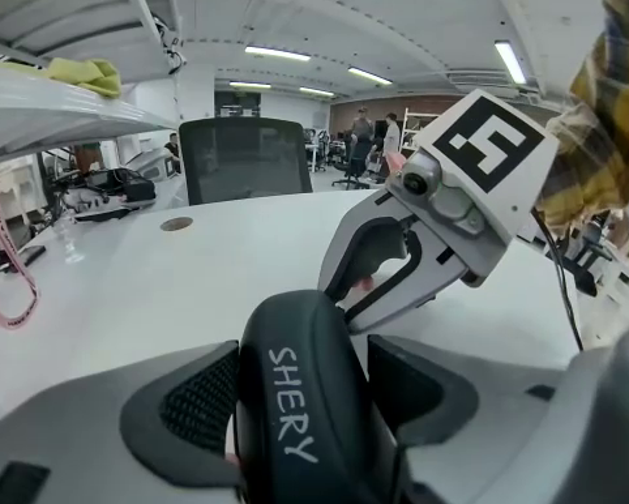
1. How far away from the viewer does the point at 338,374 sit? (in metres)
0.085m
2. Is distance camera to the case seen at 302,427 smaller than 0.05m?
no
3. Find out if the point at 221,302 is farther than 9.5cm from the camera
yes
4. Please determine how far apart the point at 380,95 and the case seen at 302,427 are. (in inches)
248.1in
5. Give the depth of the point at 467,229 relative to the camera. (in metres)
0.111m
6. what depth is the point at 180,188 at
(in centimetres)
114.7cm
